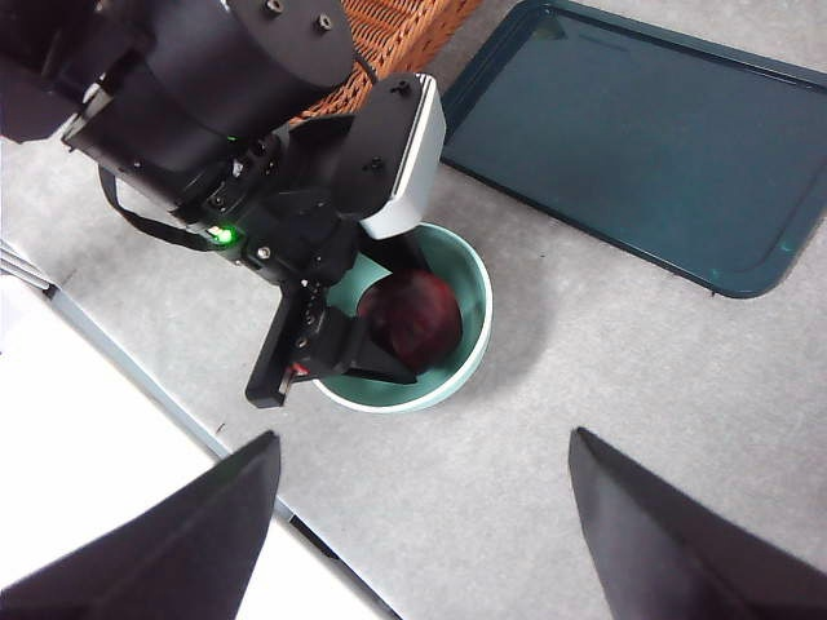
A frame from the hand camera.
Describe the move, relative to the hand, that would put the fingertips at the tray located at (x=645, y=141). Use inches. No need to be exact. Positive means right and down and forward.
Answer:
[6, -1, 12]
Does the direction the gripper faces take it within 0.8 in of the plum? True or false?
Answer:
False
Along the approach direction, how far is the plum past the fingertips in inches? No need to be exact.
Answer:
7
